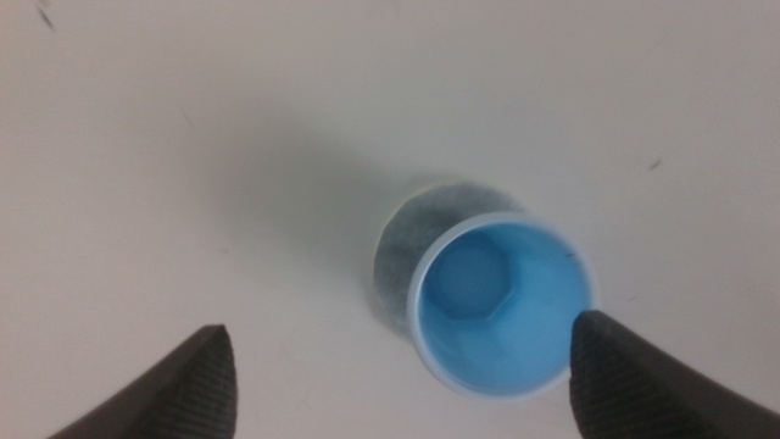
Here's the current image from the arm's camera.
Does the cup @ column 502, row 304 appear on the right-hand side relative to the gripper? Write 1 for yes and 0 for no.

1

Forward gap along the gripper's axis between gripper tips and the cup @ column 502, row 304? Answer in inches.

Approx. 5.3 in

